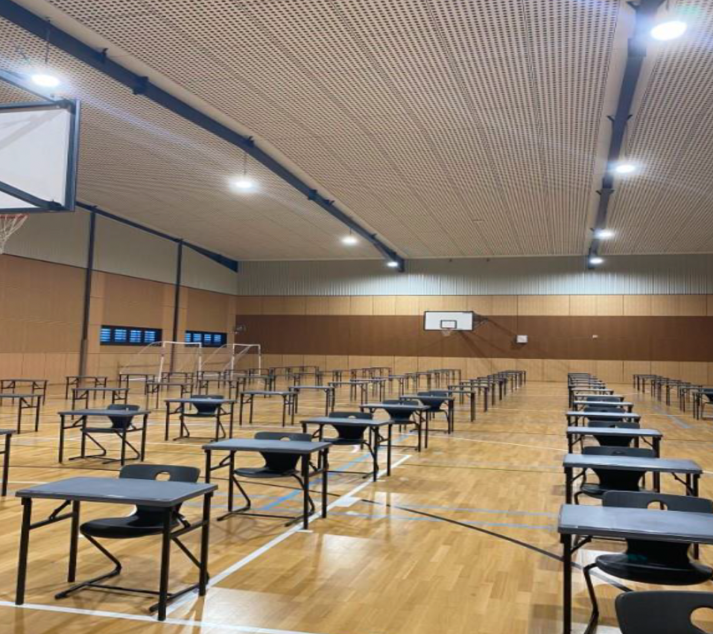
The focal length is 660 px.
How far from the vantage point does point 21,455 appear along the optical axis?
859 centimetres

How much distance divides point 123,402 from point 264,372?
13539 mm

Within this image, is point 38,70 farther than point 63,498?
Yes

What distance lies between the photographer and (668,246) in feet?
81.2

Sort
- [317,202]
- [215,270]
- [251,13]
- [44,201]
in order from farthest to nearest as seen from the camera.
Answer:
[215,270], [317,202], [251,13], [44,201]

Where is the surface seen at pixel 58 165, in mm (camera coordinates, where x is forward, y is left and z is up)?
(5738, 2614, 1333)

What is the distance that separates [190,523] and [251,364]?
88.8ft

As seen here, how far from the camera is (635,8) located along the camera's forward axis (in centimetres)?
809

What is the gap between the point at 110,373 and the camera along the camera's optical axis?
23369mm

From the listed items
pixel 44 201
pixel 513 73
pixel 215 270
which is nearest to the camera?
pixel 44 201

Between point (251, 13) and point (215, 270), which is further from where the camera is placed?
point (215, 270)

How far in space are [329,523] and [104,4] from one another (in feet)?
22.2

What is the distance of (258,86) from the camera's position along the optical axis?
10.6 m

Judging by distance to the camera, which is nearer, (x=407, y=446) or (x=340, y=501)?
(x=340, y=501)

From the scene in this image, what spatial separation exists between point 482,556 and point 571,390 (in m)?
11.5

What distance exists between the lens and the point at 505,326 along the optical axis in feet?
96.2

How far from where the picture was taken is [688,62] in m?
9.39

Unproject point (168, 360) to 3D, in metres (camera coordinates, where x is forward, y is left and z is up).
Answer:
(26.23, 7.55, -1.76)

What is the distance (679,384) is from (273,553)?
16.5 meters

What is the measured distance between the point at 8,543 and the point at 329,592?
255 centimetres

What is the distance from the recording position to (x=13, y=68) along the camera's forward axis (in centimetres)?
995

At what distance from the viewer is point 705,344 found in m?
27.4

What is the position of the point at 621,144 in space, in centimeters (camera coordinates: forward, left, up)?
(1303, -517, 337)
